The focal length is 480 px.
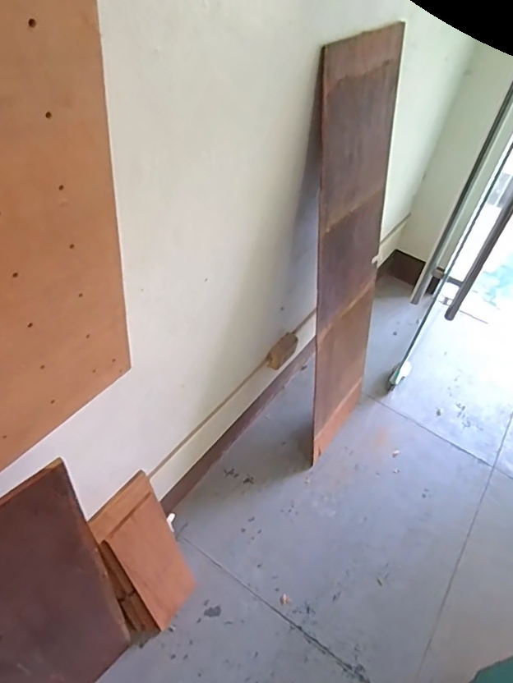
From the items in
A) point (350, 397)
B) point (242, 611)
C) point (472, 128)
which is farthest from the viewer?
point (472, 128)

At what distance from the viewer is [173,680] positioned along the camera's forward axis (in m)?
1.254

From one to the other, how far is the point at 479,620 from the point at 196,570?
0.846 meters

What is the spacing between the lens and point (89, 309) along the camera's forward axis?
27.85 inches

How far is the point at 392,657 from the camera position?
132.8cm

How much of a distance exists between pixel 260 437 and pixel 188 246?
1.065m

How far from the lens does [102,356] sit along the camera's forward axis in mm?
794

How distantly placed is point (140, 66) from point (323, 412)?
4.205ft

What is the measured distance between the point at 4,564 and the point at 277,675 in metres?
0.916

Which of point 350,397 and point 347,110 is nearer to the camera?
point 347,110

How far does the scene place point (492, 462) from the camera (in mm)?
1830

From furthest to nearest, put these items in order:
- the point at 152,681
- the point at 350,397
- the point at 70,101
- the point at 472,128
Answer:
the point at 472,128 → the point at 350,397 → the point at 152,681 → the point at 70,101

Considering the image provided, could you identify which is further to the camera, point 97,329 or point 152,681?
point 152,681

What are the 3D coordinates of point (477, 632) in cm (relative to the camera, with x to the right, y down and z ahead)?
(63.6, 84.0, 137.1)

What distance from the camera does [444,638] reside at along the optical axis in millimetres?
1364

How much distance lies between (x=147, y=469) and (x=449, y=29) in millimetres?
1656

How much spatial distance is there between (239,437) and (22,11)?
1503 mm

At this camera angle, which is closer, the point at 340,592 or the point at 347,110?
the point at 347,110

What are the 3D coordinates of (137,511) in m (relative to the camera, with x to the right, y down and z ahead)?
(-0.289, 0.415, 1.157)

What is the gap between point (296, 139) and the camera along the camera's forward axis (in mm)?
1027

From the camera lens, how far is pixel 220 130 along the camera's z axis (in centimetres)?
79.1

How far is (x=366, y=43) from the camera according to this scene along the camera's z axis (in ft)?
3.422

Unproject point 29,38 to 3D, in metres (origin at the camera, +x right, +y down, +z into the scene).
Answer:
(-0.214, -0.286, 0.448)
